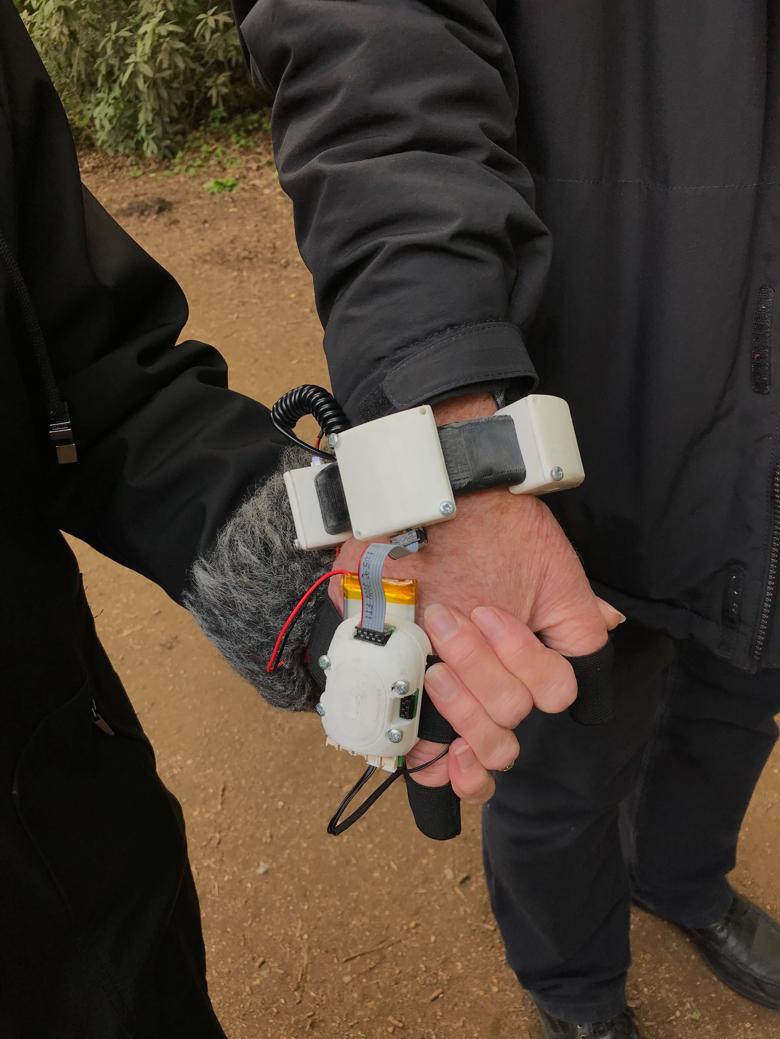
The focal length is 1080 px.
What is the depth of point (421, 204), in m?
0.513
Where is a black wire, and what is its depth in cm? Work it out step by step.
Pixel: (373, 796)
Edges: (328, 825), (448, 746)
Span in pixels = √((448 - 328)² + (825 - 746)²) = 144 px
Physical span ≈ 7.6 cm
Depth = focal length · physical span / span in pixels = 1080 · 7.6 / 144 = 57.0 cm
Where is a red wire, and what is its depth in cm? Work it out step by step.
Pixel: (294, 613)
Edges: (265, 669), (329, 570)
Span in pixels = √((329 - 265)² + (669 - 570)²) = 118 px
Physical span ≈ 6.3 cm
Depth = focal length · physical span / span in pixels = 1080 · 6.3 / 118 = 57.7 cm
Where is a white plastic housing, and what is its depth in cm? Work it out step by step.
Pixel: (373, 689)
Edges: (359, 753), (393, 617)
Span in pixels = √((393 - 359)² + (753 - 617)²) = 140 px
Physical span ≈ 6.6 cm
Depth = focal length · physical span / span in pixels = 1080 · 6.6 / 140 = 50.9 cm
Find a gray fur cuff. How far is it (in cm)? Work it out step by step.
Pixel: (261, 591)
Edges: (274, 705), (284, 452)
Span in pixels = √((284 - 274)² + (705 - 452)²) = 253 px
Physical span ≈ 13.6 cm
Depth = focal length · physical span / span in pixels = 1080 · 13.6 / 253 = 58.1 cm
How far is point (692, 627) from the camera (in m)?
0.703
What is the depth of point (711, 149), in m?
0.581
